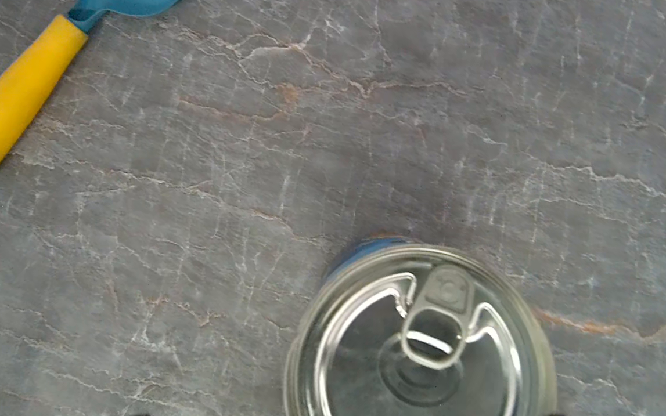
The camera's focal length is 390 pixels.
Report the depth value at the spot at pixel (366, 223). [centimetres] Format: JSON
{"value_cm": 23.6}
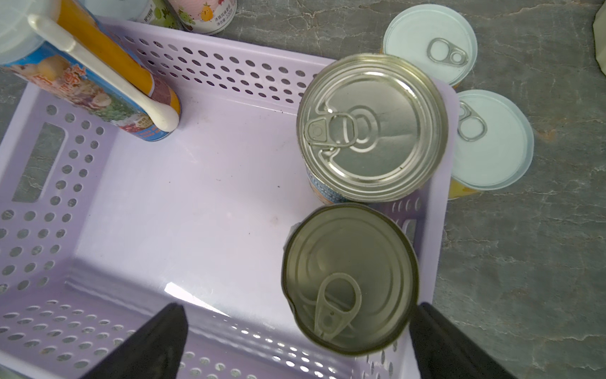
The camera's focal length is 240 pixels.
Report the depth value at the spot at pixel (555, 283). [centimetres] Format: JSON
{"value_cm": 22.6}
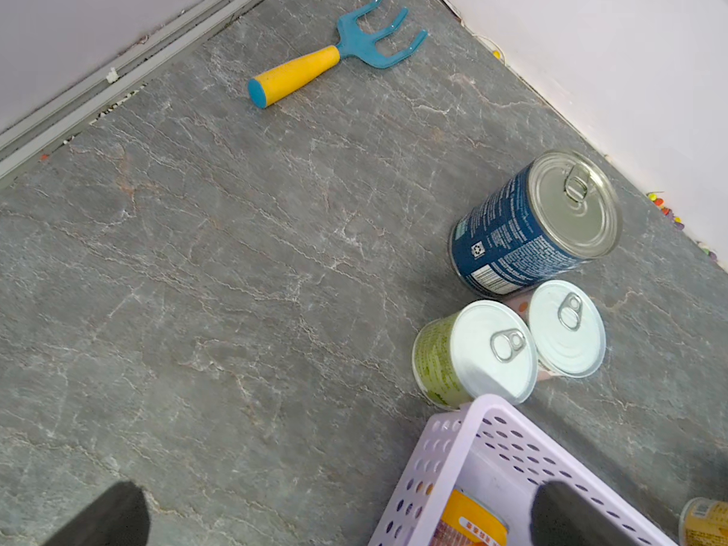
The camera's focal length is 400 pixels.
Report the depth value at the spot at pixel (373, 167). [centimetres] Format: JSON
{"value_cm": 39.9}
